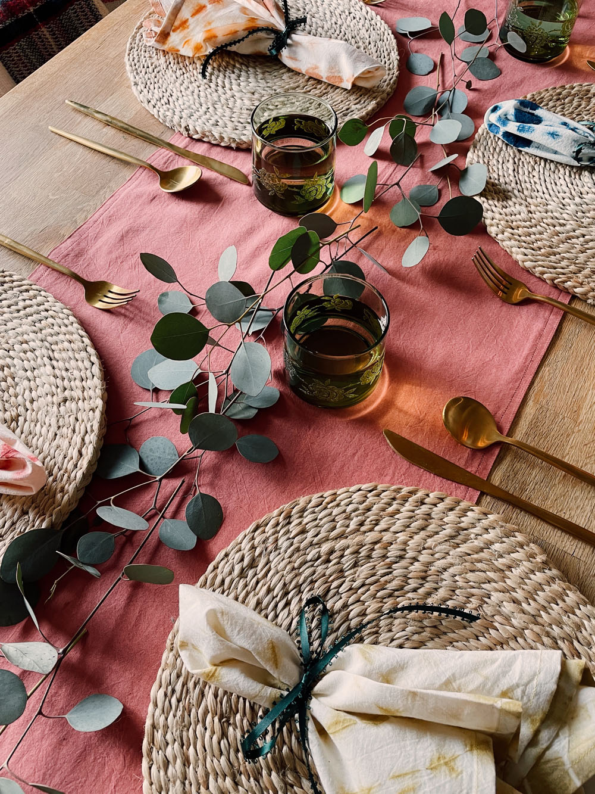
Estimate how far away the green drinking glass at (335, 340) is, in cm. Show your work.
Edges: (333, 273), (333, 408)
Physical span across the view ≈ 12.6 cm
Span in the image = 408 - 273 = 135 px
Focal length ≈ 660 px
Depth = focal length * physical span / span in the image = 660 * 12.6 / 135 = 61.6 cm
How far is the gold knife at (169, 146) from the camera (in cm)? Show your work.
Edges: (65, 101), (249, 180)
Physical span across the view ≈ 24.9 cm
Span in the image = sqrt((249 - 65)^2 + (180 - 101)^2) = 200 px
Depth = focal length * physical span / span in the image = 660 * 24.9 / 200 = 82.2 cm
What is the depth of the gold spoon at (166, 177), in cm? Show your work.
Edges: (49, 129), (202, 172)
Physical span across the view ≈ 19.2 cm
Span in the image = sqrt((202 - 49)^2 + (172 - 129)^2) = 159 px
Depth = focal length * physical span / span in the image = 660 * 19.2 / 159 = 79.7 cm
